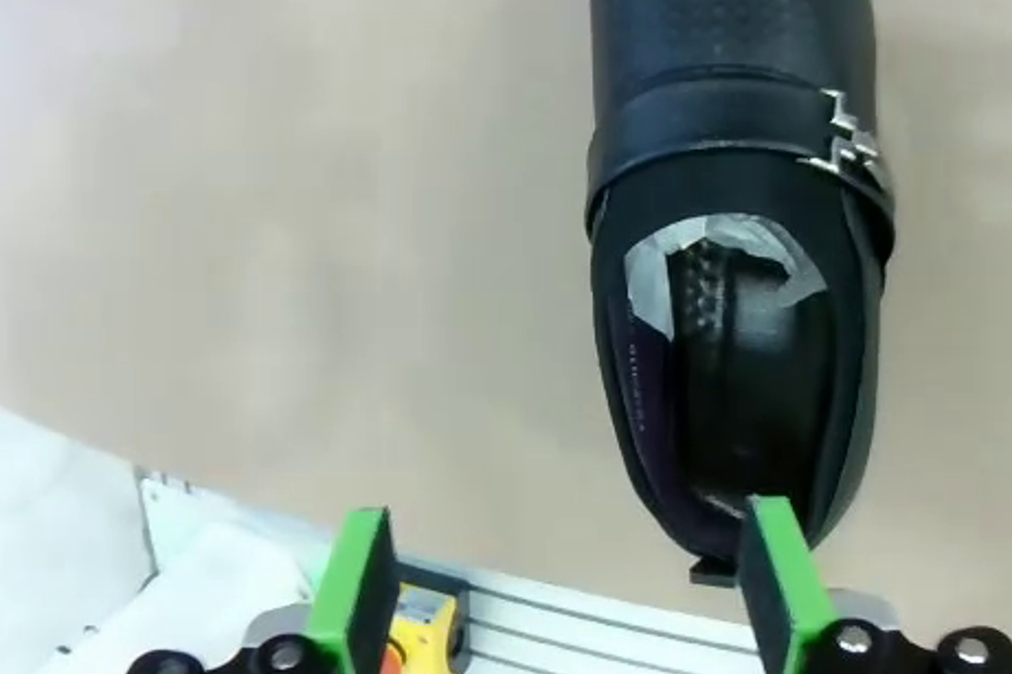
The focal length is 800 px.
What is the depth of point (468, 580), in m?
0.530
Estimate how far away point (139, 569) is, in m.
1.733
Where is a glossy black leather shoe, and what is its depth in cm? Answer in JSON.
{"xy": [740, 214], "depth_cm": 17.9}
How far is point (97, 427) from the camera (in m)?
0.431
